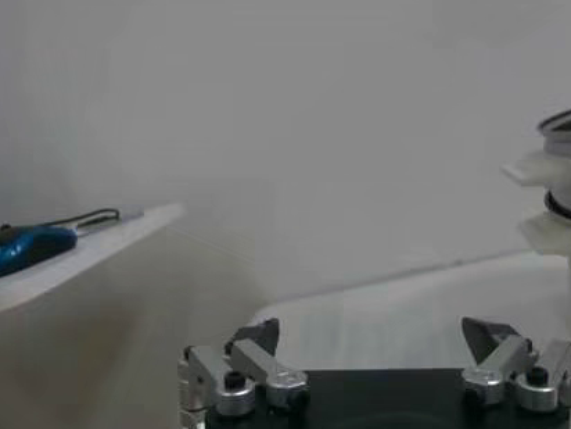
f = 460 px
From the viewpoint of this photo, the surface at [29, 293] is 398 millimetres away.
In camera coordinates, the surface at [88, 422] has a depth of 941 millimetres.
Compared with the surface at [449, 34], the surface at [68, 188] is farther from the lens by 190 millimetres.
